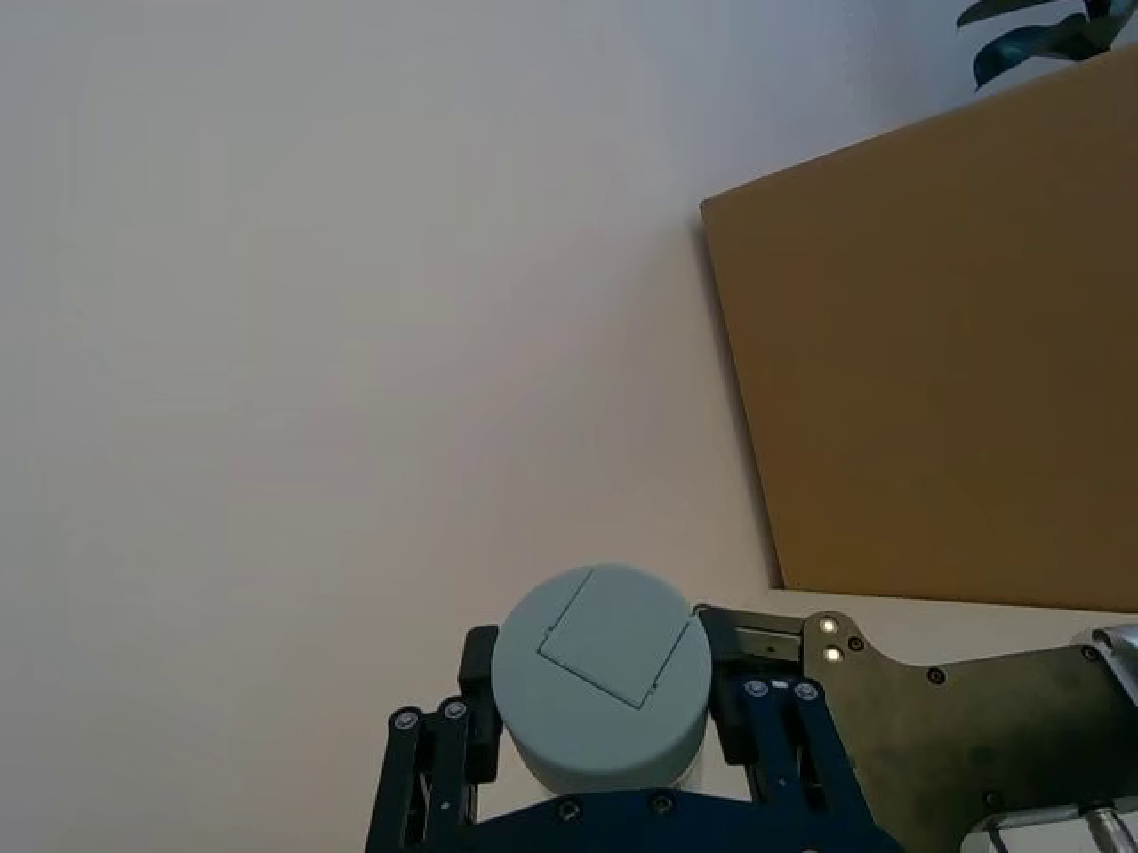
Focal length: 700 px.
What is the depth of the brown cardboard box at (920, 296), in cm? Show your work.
Physical span ≈ 52.6 cm
Endpoints: (920, 125), (920, 596)
Span in pixels = 596 - 125 = 471 px
Depth = focal length * physical span / span in pixels = 700 * 52.6 / 471 = 78.2 cm
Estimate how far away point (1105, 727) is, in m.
0.21
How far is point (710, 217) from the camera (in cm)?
86.5
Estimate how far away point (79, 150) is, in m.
0.41
